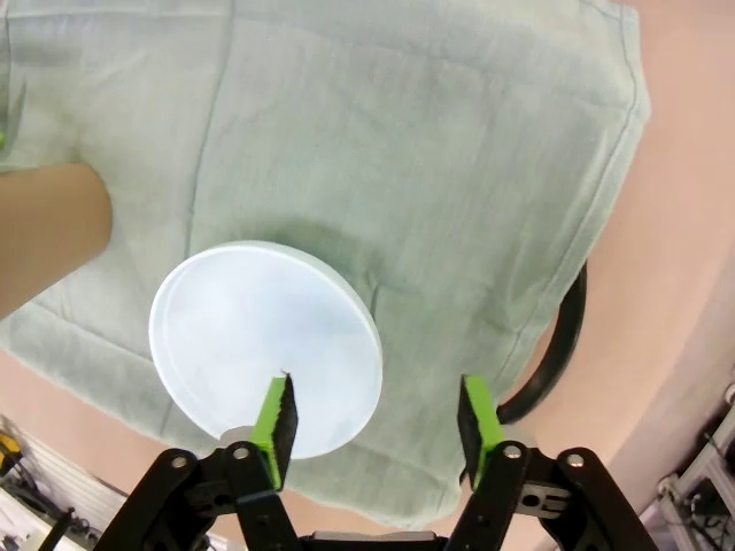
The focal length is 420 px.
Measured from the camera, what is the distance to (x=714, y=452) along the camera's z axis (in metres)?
1.12

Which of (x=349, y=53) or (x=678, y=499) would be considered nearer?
(x=349, y=53)

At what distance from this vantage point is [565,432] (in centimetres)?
24.9

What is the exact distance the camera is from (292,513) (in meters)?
0.30

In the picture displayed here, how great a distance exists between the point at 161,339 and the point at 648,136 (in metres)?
0.27

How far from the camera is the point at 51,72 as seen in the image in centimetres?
18.3

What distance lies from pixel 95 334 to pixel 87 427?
12.6 cm

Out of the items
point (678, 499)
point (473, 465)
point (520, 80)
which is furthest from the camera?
point (678, 499)

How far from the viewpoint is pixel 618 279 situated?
207 millimetres

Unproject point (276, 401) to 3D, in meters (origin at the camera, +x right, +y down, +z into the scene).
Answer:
(-0.031, 0.037, 0.127)

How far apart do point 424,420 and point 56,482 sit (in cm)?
83.1

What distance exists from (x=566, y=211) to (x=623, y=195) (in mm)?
45

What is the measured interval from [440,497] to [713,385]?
159.1cm

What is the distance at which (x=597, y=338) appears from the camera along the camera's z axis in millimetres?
221

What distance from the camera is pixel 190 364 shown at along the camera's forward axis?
189 mm

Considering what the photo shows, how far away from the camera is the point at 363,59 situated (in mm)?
172

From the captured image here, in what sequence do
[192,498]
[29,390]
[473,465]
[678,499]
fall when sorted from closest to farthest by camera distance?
[192,498]
[473,465]
[29,390]
[678,499]

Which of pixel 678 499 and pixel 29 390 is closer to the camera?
pixel 29 390

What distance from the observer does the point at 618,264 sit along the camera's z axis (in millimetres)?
204

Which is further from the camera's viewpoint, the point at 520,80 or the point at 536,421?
the point at 536,421

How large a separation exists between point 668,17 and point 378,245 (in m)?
0.21

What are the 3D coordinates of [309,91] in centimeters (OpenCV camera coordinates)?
(-3.0, -9.2, 18.3)

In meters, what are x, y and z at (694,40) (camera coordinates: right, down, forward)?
(0.176, -0.134, 0.150)
